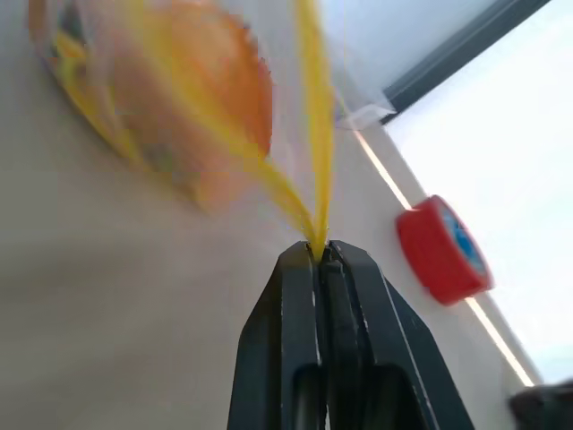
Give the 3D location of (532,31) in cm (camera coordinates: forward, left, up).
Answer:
(64.5, -46.8, 34.7)

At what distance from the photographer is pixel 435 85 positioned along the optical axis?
759 millimetres

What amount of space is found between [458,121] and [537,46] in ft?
0.593

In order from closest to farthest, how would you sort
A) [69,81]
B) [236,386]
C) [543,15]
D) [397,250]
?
[236,386], [69,81], [397,250], [543,15]

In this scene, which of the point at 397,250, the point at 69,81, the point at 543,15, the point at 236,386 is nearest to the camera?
the point at 236,386

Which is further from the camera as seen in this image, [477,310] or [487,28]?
[487,28]

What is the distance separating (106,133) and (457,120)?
766 millimetres

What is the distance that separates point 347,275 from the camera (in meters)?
0.073

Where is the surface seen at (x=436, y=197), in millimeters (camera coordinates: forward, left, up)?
(394, -174, 22)

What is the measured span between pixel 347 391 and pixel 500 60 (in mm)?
819

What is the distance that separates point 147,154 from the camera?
14.8 centimetres

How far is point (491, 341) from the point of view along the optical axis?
45.3cm

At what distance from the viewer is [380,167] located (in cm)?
48.3

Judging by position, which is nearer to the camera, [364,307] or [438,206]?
[364,307]

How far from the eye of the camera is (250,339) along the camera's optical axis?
2.48 inches

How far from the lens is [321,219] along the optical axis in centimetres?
9.0

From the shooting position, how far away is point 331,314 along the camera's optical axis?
0.065 m

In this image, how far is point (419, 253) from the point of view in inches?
14.96

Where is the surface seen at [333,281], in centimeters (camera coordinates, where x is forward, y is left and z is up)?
(7.1, -1.0, -1.3)

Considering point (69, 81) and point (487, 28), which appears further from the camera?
point (487, 28)

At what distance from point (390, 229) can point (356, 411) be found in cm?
35.3

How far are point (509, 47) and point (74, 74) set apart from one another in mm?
793
